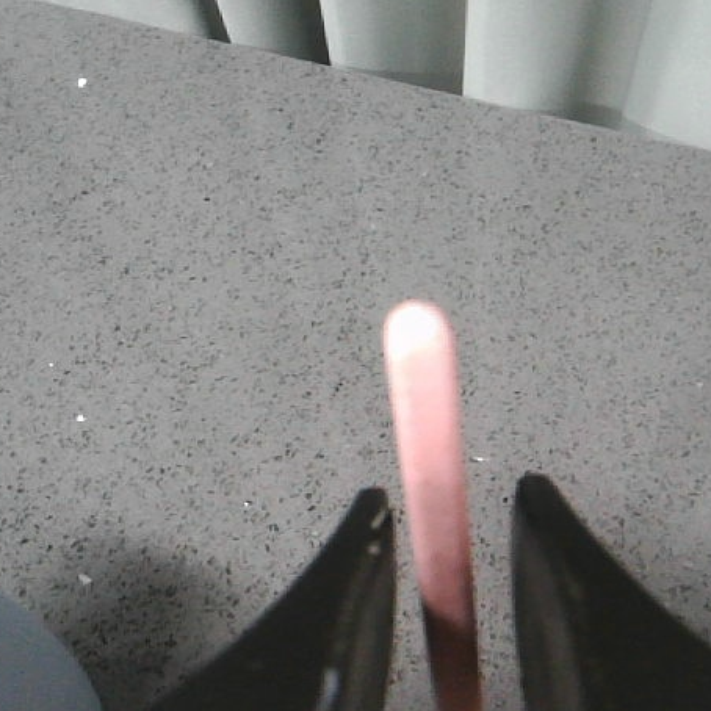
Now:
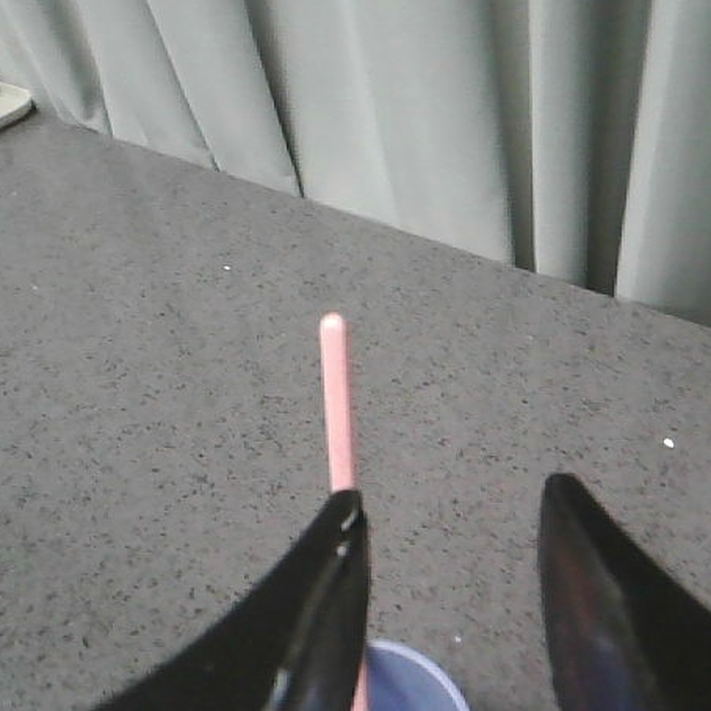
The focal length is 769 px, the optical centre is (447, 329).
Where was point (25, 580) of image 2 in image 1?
out of view
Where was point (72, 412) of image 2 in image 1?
out of view
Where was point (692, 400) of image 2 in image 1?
[398, 173]
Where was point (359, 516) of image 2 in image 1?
on the gripper
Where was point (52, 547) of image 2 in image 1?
out of view
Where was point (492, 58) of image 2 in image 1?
out of view
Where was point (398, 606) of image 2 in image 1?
[36, 456]
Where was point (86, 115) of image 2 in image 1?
out of view
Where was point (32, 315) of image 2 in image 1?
out of view
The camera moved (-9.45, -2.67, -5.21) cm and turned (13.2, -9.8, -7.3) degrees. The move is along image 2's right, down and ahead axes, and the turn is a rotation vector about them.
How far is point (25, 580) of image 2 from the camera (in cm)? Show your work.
Same point in image 1: out of view, so can't triangulate
Depth by eye ≈ 38.5 cm
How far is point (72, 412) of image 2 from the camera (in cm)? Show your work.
Same point in image 1: out of view, so can't triangulate
Depth by eye ≈ 46.7 cm
